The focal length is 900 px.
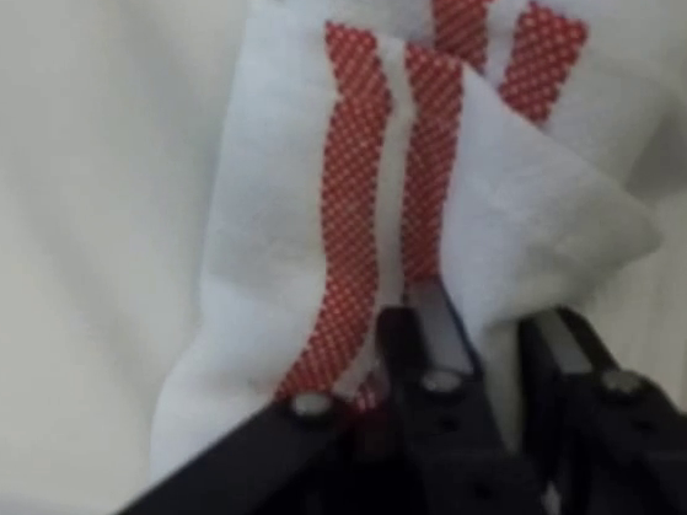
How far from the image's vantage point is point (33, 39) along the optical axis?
0.631 feet

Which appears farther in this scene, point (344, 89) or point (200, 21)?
point (200, 21)

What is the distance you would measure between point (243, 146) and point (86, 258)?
0.059 metres

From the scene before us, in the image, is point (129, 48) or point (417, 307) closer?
point (417, 307)

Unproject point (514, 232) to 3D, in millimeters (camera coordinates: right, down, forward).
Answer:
(27, -4, 145)

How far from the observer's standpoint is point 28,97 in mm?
195

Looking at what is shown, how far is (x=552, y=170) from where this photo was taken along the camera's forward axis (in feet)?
0.466

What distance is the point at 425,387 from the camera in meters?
0.129

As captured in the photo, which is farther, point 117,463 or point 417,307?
point 117,463

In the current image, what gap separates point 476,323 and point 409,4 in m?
0.054

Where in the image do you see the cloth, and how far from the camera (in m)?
(269, 209), 0.163 m

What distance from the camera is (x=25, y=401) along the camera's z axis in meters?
0.211

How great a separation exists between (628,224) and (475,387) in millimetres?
41

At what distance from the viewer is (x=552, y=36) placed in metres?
0.144

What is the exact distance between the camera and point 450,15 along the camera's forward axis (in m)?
0.149

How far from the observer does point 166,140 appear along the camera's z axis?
193 mm

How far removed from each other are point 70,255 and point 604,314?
0.115 m

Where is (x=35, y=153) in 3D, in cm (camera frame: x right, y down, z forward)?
(-6.9, -2.3, 19.8)
